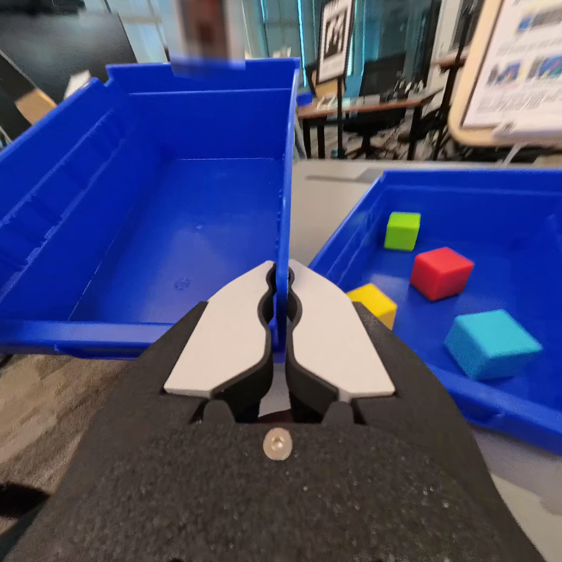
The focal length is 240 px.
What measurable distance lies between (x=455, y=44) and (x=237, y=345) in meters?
2.336

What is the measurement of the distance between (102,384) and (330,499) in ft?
4.685

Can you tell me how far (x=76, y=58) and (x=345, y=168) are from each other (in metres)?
3.755

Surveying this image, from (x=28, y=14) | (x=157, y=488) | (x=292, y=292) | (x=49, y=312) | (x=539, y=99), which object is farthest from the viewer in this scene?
(x=28, y=14)

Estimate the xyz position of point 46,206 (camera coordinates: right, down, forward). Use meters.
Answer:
(-0.190, -0.060, 0.191)

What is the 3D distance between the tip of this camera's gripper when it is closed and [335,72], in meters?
1.440

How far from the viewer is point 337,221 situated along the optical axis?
472 mm

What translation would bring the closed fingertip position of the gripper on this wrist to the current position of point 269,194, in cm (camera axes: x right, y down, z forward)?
(-1.3, -9.5, 14.3)

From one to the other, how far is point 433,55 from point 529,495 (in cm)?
636.6

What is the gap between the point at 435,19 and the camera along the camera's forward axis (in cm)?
378.4

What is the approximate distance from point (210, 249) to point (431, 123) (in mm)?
2456

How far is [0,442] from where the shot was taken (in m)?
0.966

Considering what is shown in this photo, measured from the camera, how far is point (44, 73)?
2.454 meters

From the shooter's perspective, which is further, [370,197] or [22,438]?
[22,438]

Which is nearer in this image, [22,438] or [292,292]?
[292,292]

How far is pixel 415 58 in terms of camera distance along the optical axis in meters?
4.233

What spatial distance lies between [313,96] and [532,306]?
10.592 ft

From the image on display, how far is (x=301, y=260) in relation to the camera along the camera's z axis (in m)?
0.387

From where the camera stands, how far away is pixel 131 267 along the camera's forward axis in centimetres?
23.3

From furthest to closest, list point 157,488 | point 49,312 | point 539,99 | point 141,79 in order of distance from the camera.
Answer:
point 539,99, point 141,79, point 49,312, point 157,488

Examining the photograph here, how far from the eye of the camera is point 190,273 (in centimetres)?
22.9

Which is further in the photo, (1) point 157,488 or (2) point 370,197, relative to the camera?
(2) point 370,197

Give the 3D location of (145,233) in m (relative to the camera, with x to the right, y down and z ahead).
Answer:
(-0.147, -0.052, 0.257)

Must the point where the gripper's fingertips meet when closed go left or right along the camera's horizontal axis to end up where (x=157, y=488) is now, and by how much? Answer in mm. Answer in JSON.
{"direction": "left", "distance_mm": 22}

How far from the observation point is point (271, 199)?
0.923 ft

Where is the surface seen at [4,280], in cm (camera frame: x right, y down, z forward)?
(-19.5, 0.0, 16.6)

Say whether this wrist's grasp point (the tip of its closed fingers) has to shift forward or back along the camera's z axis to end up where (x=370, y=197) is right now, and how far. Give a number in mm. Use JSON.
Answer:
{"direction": "forward", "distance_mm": 170}
